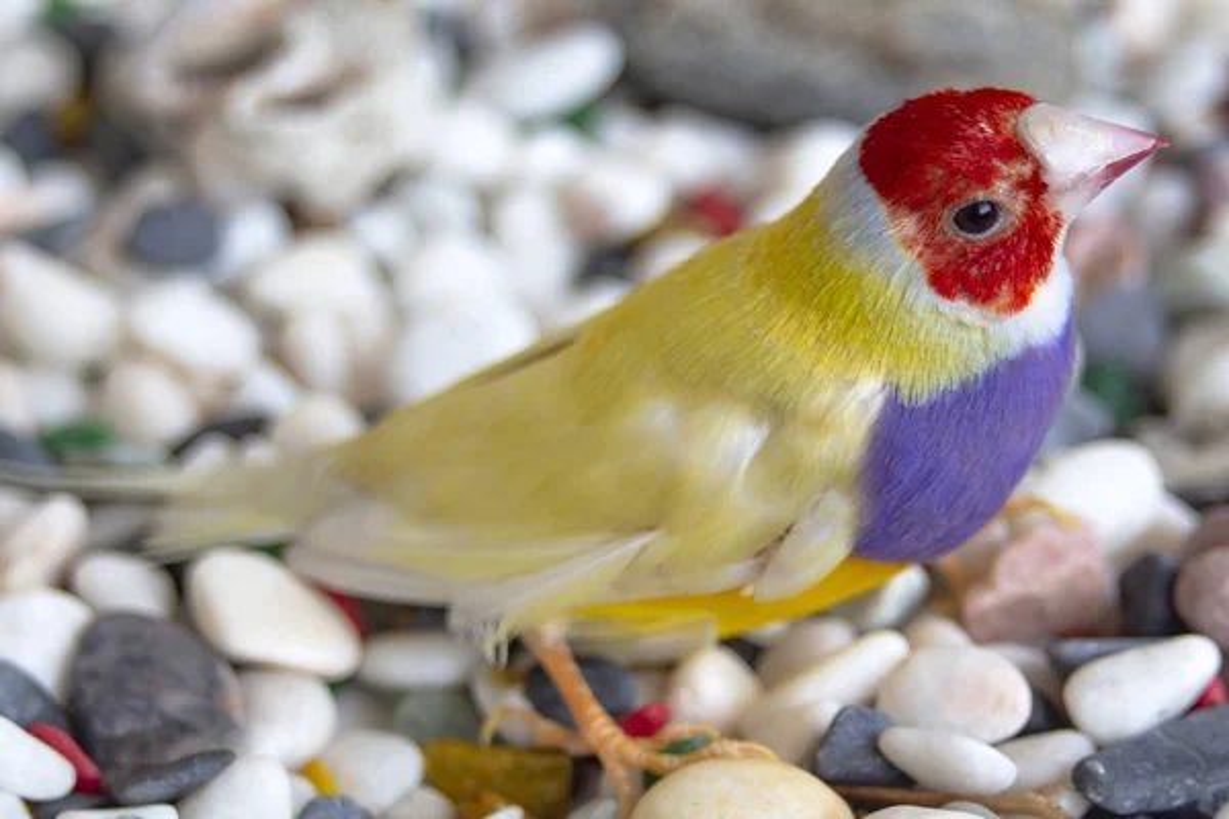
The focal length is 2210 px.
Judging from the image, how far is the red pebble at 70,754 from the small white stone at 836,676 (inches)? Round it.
around 3 in
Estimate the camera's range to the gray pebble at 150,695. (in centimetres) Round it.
around 20 cm
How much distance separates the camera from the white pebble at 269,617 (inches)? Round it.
around 8 in
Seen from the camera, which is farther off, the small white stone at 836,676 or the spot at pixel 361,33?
the spot at pixel 361,33
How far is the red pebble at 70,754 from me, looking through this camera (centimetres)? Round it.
around 20 cm
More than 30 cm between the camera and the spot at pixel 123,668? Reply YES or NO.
NO
